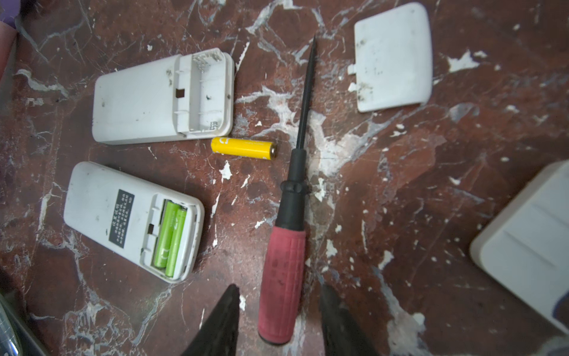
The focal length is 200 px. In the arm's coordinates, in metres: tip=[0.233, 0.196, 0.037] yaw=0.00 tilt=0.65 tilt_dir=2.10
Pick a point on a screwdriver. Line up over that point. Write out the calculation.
Screwdriver: at (281, 284)
Going straight down, the gripper lands at: (281, 286)
Offset right in the picture ≈ 0.000 m
Offset up in the picture ≈ 0.001 m
Picture right, in the arm's axes = (cos(yaw), sin(yaw)) = (cos(0.00), sin(0.00)) = (1.000, 0.000)
Picture up, in the arm's axes = (-sin(yaw), cos(yaw)) = (0.000, 1.000)
Move = offset right × picture right + offset up × picture up = 0.000 × (1.000, 0.000) + 0.001 × (0.000, 1.000) = (0.000, 0.001) m
Goal = tip + move = (0.233, 0.196) + (0.000, 0.001) = (0.233, 0.197) m
Distance to move = √(0.000² + 0.001²) = 0.001 m
Already lined up (within 0.02 m)? 0.001 < 0.02, so yes
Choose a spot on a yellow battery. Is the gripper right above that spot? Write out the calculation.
Yellow battery: at (224, 145)
Going straight down, the gripper lands at: (281, 286)
Offset right in the picture ≈ -0.042 m
Offset up in the picture ≈ 0.074 m
Picture right, in the arm's axes = (cos(yaw), sin(yaw)) = (cos(0.00), sin(0.00)) = (1.000, 0.000)
Picture up, in the arm's axes = (-sin(yaw), cos(yaw)) = (0.000, 1.000)
Move = offset right × picture right + offset up × picture up = -0.042 × (1.000, 0.000) + 0.074 × (0.000, 1.000) = (-0.042, 0.074) m
Goal = tip + move = (0.233, 0.196) + (-0.042, 0.074) = (0.191, 0.270) m
Distance to move = √((-0.042)² + 0.074²) = 0.085 m
Lined up (within 0.02 m)? 0.085 ≥ 0.02, so no
